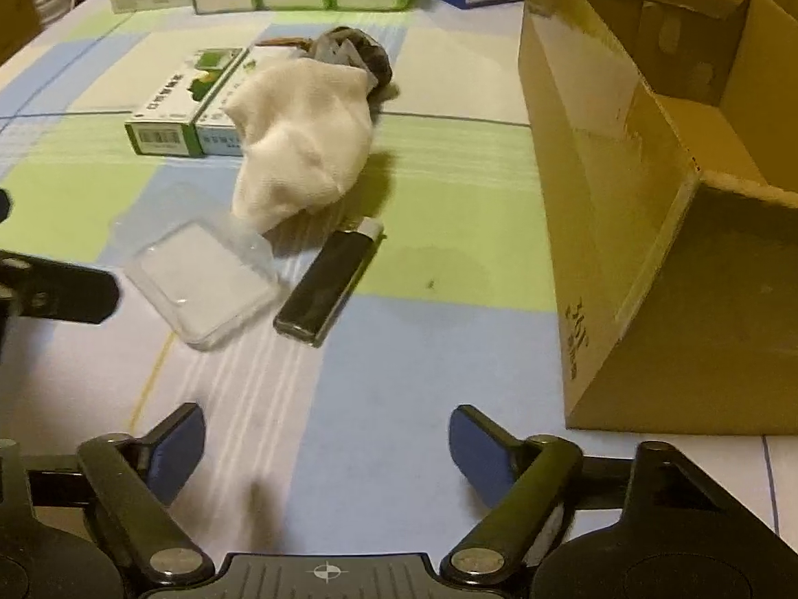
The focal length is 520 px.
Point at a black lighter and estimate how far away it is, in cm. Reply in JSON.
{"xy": [310, 308], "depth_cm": 23.4}
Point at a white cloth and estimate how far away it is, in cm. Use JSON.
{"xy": [302, 123], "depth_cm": 25.0}
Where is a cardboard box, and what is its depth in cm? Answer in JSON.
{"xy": [703, 141], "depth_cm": 32.9}
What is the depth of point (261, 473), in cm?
19.3
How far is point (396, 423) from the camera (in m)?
0.204
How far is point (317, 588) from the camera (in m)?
0.054
